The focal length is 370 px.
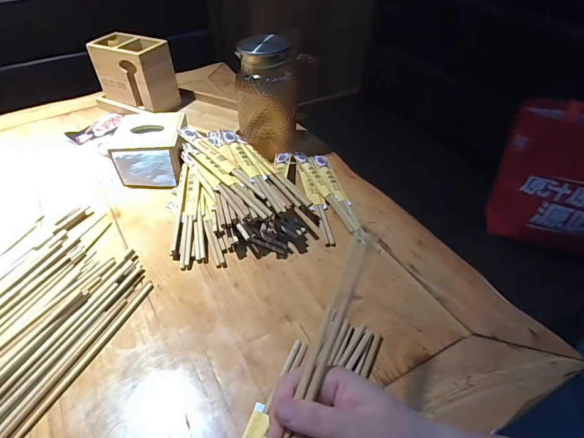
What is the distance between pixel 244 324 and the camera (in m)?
0.471

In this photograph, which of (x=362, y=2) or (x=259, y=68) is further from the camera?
(x=362, y=2)

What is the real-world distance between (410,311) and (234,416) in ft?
0.844

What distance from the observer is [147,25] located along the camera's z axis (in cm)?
165.2

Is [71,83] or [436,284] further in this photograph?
[71,83]

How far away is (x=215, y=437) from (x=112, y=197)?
475 millimetres

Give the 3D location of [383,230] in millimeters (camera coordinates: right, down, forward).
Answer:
(145, 19, 598)

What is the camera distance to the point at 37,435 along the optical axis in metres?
0.371

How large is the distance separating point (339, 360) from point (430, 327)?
134 mm

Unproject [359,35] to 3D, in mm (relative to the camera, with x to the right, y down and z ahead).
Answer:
(306, -838, 1695)

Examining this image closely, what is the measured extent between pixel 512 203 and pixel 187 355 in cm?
90.7

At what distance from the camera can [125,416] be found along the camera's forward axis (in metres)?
0.389

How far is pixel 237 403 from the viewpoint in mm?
397

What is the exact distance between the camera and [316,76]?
5.875ft

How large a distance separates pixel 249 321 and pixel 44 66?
68.19 inches

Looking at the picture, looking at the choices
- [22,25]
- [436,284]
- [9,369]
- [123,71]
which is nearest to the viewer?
[9,369]

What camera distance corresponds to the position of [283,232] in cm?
56.7

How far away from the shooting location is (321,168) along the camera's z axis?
0.712 metres

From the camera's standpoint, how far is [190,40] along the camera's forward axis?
1728 mm

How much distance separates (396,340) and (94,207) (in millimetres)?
548

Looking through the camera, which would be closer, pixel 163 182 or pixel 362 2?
pixel 163 182

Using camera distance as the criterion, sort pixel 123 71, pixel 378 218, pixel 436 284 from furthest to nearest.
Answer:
1. pixel 123 71
2. pixel 378 218
3. pixel 436 284

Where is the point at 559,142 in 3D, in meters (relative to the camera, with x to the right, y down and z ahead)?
(0.673, -0.193, 0.968)
